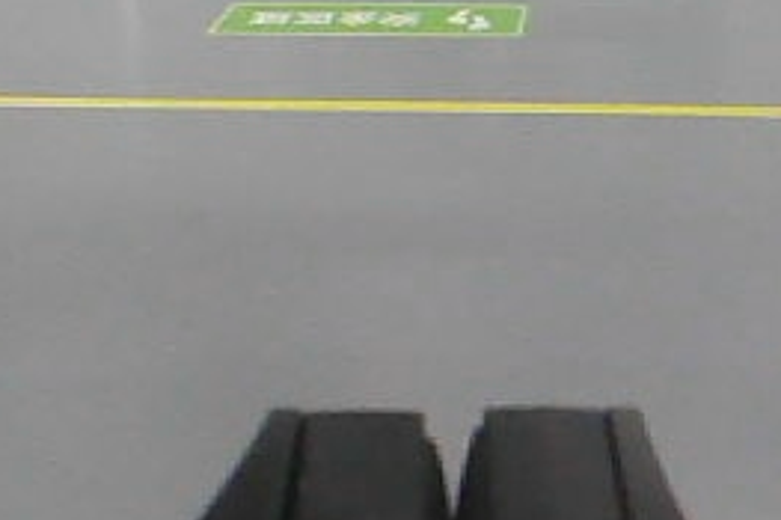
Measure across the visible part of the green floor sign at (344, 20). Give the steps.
True size ≈ 71.6 cm
Edges: (215, 20), (524, 20)
Size in the image = 524 - 215 = 309 px
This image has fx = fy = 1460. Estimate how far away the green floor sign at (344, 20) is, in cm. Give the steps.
Depth = focal length × true size / size in the image = 1460 × 71.6 / 309 = 338.3 cm
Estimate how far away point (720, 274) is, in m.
2.144
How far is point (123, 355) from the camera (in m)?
1.968
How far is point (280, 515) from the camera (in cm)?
10.6
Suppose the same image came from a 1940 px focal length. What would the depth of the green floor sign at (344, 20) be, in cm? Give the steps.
Depth = focal length × true size / size in the image = 1940 × 71.6 / 309 = 449.5 cm
